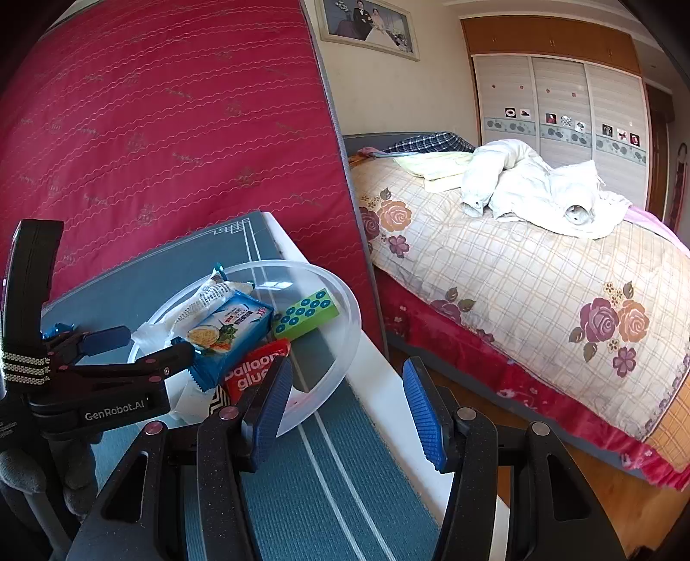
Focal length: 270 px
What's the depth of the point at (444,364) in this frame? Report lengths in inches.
34.7 inches

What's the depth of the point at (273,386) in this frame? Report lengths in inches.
3.8 inches

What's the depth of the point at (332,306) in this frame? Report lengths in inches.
9.0 inches

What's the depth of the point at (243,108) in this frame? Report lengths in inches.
23.7 inches

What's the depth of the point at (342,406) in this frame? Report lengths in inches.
7.1 inches

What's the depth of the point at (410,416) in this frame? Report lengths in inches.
6.6 inches

